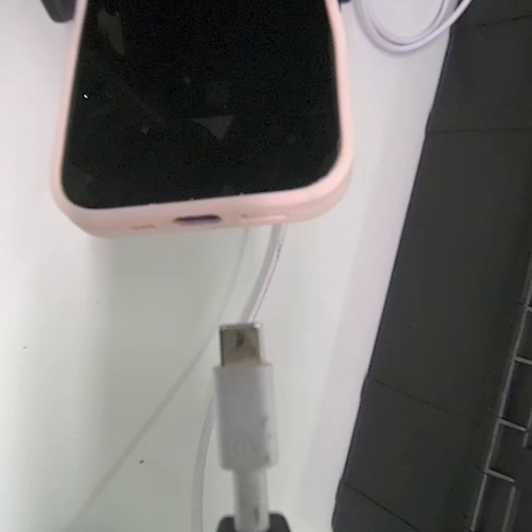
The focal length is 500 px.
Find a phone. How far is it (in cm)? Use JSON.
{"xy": [206, 136], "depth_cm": 12.5}
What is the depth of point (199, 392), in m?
0.274
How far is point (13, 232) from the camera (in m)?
0.201
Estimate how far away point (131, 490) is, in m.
0.255
